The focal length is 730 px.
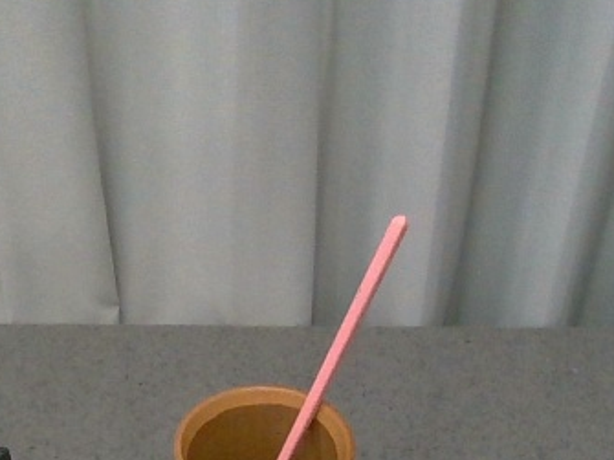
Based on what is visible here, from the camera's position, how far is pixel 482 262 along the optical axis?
0.687 m

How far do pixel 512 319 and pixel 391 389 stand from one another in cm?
17.8

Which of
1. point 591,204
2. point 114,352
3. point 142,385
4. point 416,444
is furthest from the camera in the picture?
point 591,204

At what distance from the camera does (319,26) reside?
0.551 metres

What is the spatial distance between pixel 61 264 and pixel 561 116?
1.374ft

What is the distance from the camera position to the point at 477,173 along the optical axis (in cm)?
66.1

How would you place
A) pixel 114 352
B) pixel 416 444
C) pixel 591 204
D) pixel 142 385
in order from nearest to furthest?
pixel 416 444 < pixel 142 385 < pixel 114 352 < pixel 591 204

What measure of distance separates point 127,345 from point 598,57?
0.424m

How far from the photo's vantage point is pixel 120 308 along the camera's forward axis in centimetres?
63.5

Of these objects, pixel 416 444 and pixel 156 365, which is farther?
pixel 156 365

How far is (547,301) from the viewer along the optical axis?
2.154 feet

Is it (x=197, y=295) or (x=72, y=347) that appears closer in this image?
(x=72, y=347)

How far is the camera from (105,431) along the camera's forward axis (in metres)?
0.498

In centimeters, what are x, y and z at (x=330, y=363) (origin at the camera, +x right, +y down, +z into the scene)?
(1.1, 6.2, 33.5)

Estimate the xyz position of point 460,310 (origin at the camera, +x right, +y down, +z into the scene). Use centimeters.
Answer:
(14.6, 7.9, 71.3)

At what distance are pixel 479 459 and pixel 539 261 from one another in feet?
0.703

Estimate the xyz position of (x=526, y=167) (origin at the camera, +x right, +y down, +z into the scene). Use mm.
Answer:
(181, -50, 633)

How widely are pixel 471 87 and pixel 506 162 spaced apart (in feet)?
0.280

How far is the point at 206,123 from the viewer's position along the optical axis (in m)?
0.560

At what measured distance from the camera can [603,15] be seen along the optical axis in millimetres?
557

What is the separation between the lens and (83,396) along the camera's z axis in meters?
0.532

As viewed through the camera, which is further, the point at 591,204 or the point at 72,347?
the point at 591,204

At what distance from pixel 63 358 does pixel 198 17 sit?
0.936 ft
